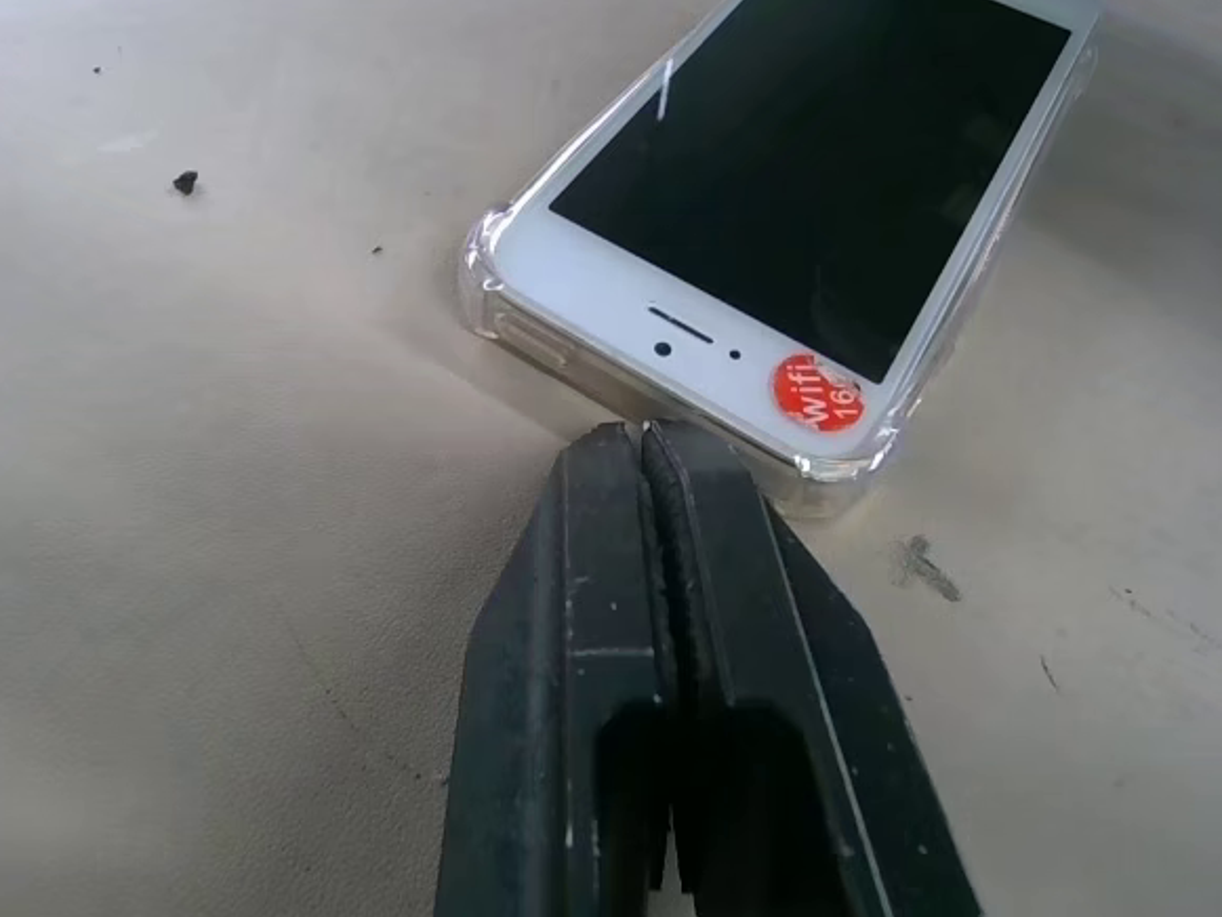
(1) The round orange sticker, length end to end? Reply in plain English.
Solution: Tip to tip, the round orange sticker measures about 1.1cm.
